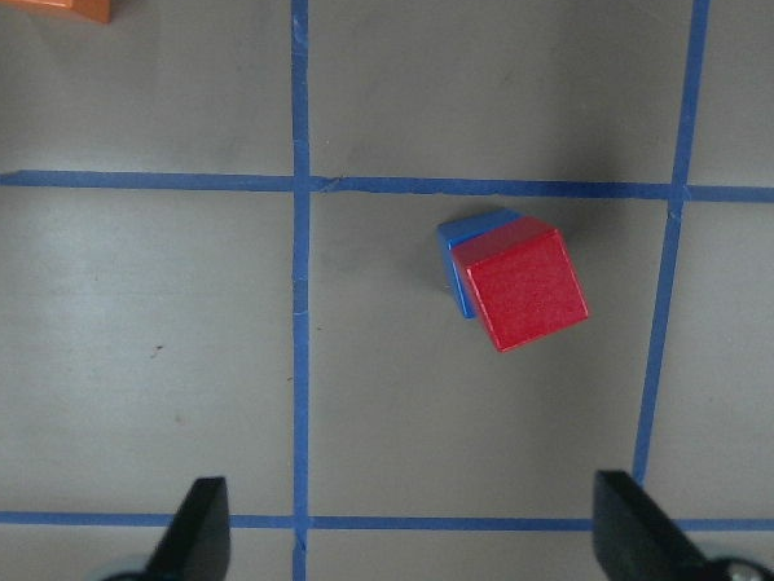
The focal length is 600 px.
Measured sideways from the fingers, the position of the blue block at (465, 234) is 45 mm to the right.
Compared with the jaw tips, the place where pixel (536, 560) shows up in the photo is lower.
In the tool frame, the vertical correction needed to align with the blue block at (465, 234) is 58 mm up.
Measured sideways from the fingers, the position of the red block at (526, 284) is 68 mm to the right.
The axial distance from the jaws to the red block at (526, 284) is 139 mm.
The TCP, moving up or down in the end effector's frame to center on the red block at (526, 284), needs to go 36 mm up.
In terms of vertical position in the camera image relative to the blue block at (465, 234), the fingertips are further down.
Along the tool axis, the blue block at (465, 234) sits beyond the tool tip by 186 mm.
